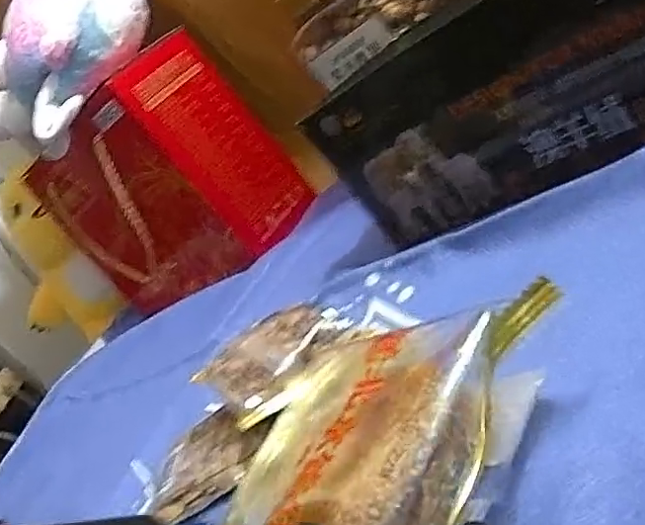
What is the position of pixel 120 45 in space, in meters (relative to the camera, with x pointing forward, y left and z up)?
(0.570, 0.166, 0.180)

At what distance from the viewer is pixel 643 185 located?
226mm

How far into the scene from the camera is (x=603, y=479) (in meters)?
0.15

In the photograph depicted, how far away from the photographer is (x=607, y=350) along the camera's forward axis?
18.1cm

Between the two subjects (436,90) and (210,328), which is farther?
(210,328)

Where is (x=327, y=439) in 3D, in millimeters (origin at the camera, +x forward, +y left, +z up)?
(163, -1, -40)

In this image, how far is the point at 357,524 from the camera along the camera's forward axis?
13.5 cm

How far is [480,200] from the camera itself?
0.32 meters

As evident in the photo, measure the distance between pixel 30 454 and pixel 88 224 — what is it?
214mm

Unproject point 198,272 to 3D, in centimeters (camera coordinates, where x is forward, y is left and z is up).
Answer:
(62.5, 10.7, -0.7)

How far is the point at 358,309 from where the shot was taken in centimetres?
33.0

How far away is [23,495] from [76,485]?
0.11 m

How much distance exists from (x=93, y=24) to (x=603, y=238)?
18.18 inches

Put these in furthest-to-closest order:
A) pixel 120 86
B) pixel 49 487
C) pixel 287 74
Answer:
pixel 287 74 > pixel 120 86 > pixel 49 487

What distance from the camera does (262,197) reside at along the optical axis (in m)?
0.60

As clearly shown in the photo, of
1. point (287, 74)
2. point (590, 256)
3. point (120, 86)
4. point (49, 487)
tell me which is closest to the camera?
point (590, 256)

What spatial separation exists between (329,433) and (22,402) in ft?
2.76

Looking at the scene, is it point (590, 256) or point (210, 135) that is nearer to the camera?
point (590, 256)

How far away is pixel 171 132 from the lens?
562 mm

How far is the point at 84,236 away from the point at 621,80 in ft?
1.76

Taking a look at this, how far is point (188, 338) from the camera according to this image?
524 millimetres

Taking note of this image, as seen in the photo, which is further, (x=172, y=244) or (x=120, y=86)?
(x=172, y=244)

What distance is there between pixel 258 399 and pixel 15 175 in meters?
0.55
